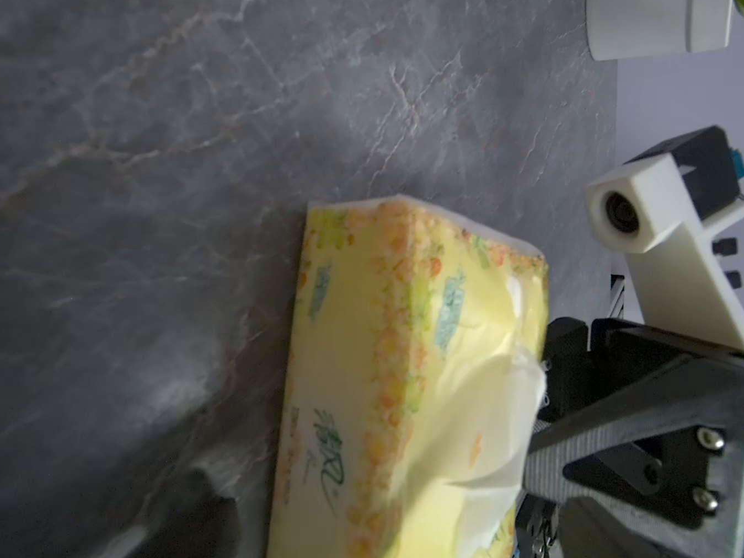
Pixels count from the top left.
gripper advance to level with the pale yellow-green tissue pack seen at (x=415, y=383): 0.6 centimeters
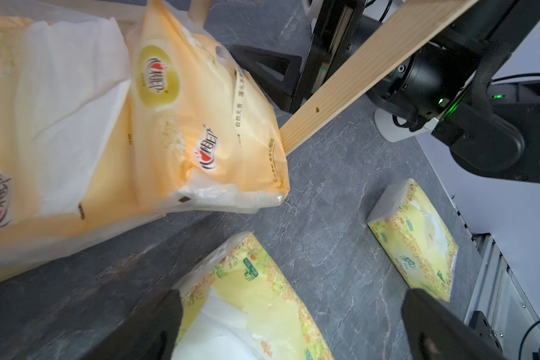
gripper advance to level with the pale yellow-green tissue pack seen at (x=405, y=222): 16.9 centimeters
